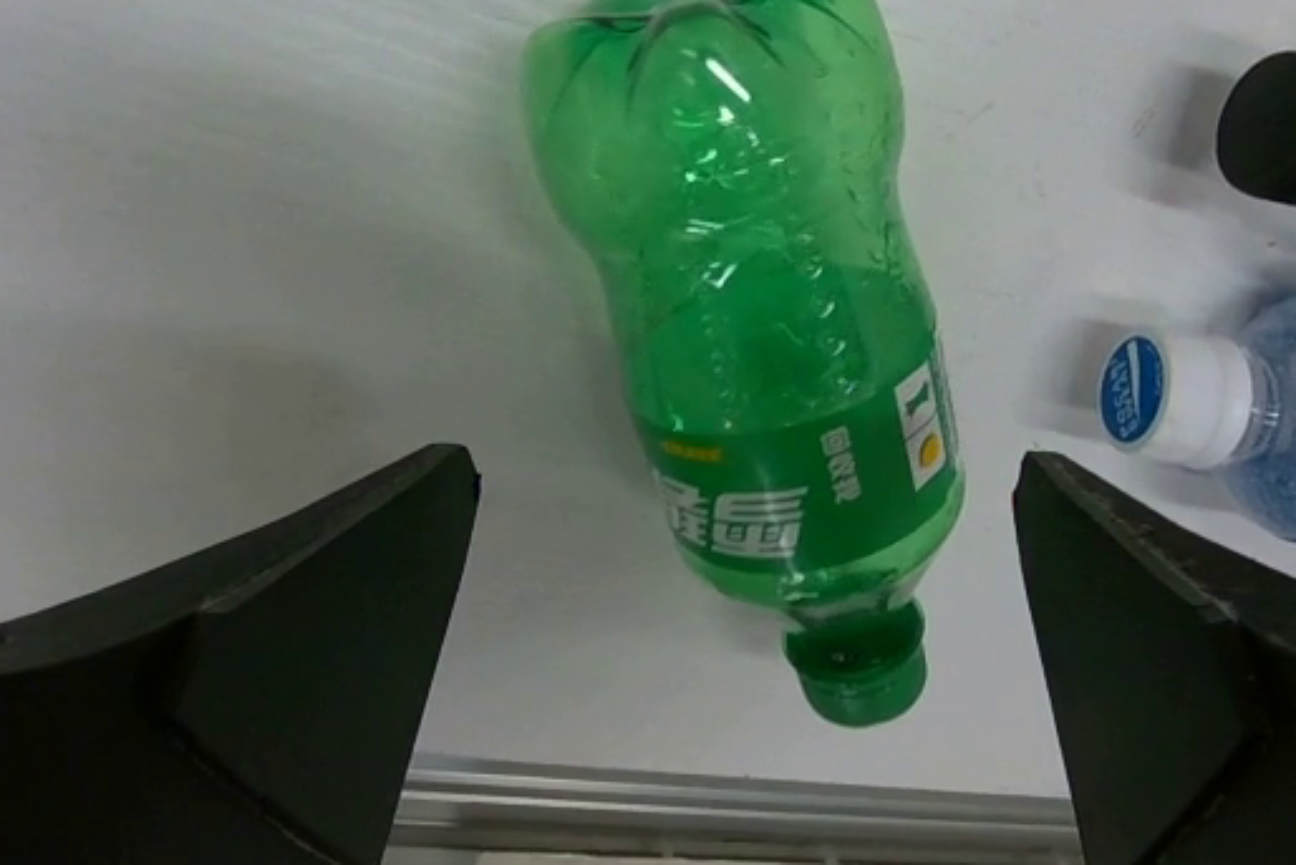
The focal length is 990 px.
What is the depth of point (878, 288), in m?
0.165
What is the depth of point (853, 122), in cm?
15.2
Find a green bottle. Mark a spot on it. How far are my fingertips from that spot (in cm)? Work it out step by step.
Where the fingertips would meet: pixel (739, 471), depth ≈ 14.9 cm
Green bottle: pixel (719, 124), depth ≈ 14.8 cm
Ahead = object depth − fingertip depth = 14.8 − 14.9 = -0.1 cm
Right of the fingertips ≈ -0.3 cm
Down from the fingertips ≈ -5.2 cm
Straight-line distance = √(ahead² + right² + down²) = √((-0.1)² + (-0.3)² + (-5.2)²) = 5.2 cm
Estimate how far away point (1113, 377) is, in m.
0.232
